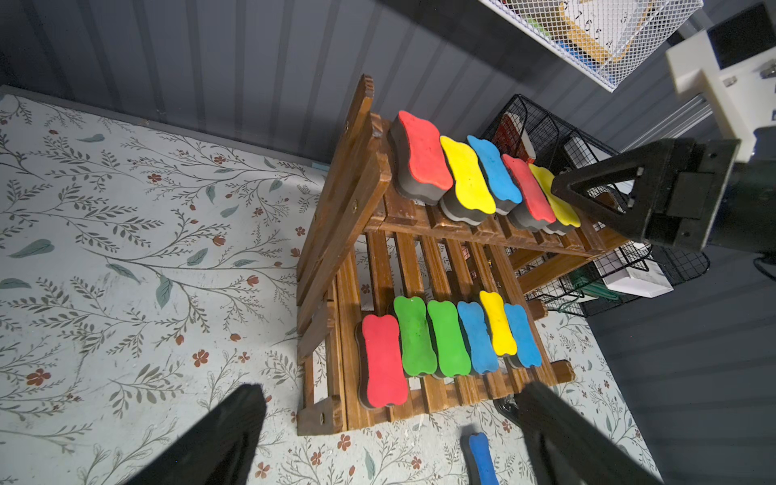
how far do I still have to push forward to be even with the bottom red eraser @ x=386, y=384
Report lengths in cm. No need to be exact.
9
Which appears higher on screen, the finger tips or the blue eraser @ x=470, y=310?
the blue eraser @ x=470, y=310
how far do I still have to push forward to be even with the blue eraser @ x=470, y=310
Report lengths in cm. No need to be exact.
17
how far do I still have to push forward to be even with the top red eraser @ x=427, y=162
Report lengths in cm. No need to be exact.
12
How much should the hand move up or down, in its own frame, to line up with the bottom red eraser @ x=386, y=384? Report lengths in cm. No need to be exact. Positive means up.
-11
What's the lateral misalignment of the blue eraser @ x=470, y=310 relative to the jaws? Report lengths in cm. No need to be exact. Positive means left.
-9
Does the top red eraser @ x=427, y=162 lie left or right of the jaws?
right
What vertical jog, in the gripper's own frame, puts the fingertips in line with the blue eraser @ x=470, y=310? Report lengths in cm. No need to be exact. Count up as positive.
-11
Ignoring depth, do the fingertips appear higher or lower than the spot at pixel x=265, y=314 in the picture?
lower
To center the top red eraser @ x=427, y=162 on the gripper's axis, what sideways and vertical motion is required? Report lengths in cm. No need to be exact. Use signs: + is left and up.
[-3, 5]
